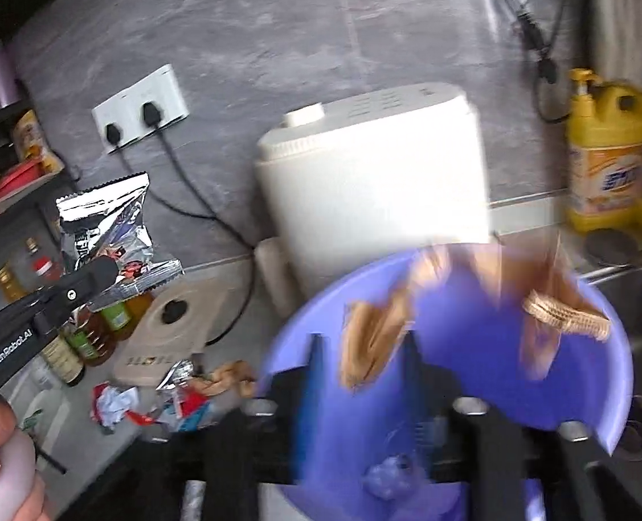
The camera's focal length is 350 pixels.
Q1. When you look at this picture and think about how far things are from the camera, which would you say is nearer, point 466,294 or point 453,62?
(A) point 453,62 (B) point 466,294
A1. B

Q2. Could you estimate how far point 217,144 is from the camera?
(A) 28.6 inches (B) 19.2 inches
A2. B

Q3. How far are point 466,294 and point 139,236 from each other?
(A) 9.1 inches (B) 5.1 inches (C) 1.6 inches (D) 2.8 inches
A3. A

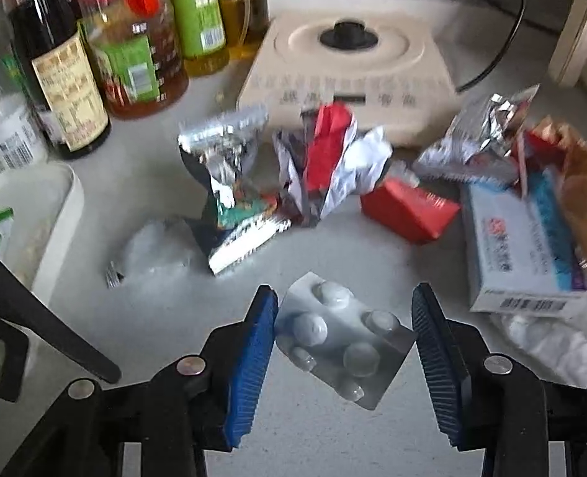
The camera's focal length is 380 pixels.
Q4. When you look at this picture and think about how far things are from the camera, which would you say is nearer, point 102,12 or point 219,316?
(A) point 102,12 (B) point 219,316
A4. B

Q5. Could you estimate how far point 461,42 is from the camera?
(A) 22.0 inches (B) 15.1 inches
A5. B

Q6. How far are point 102,12 and point 461,42 from each other?
(A) 33.0 inches (B) 15.5 inches
A6. B

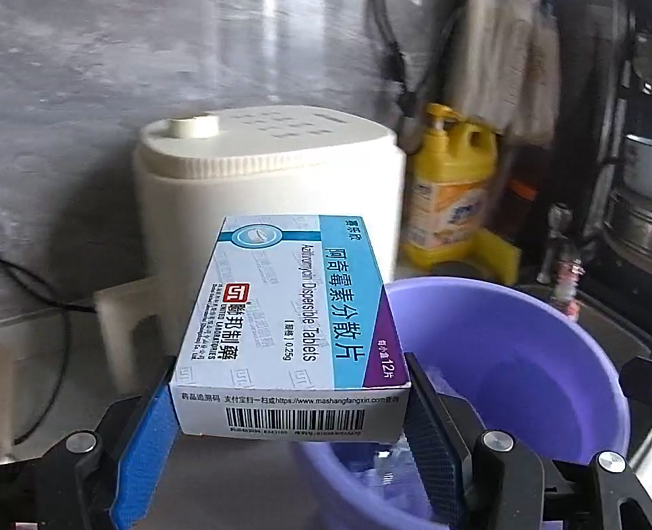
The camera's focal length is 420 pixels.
Q7. When you look at this picture and think about how far things are from the camera, which would you say is nearer, point 353,326 or point 221,248?
(A) point 221,248 (B) point 353,326
A7. B

Q8. Could you estimate how far point 140,91 is from the camera?
(A) 10.0 inches (B) 6.9 inches (C) 14.5 inches
A8. C

Q9. How far are point 260,394 and point 353,326 from each other?
(A) 2.4 inches (B) 3.9 inches (C) 1.4 inches (D) 0.8 inches
A9. C

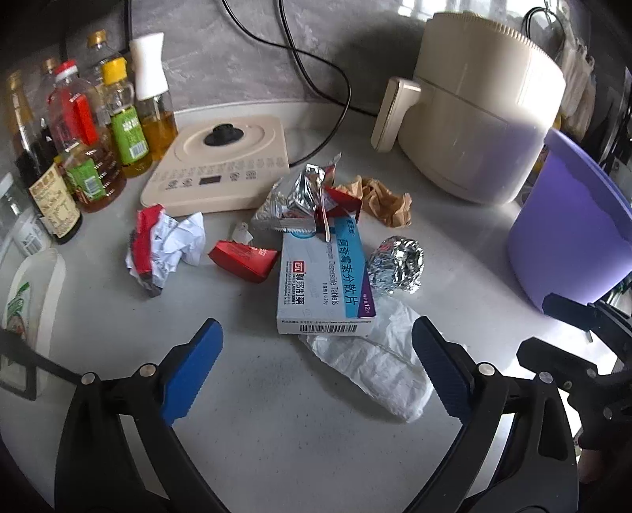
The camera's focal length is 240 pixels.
Q10. When you look at this picture and think about how far things are from the camera, which would you say is nearer, point 162,118 or point 515,300?
(A) point 162,118 (B) point 515,300
A10. B

Q11. Could you estimate how far point 120,361 is from the camera?
(A) 36.2 inches (B) 18.9 inches (C) 5.2 inches (D) 9.9 inches
A11. C

Q12. How far are point 214,393 and point 266,408 from each other?
(A) 5.3 inches (B) 1.4 inches (C) 2.8 inches (D) 0.8 inches
A12. B

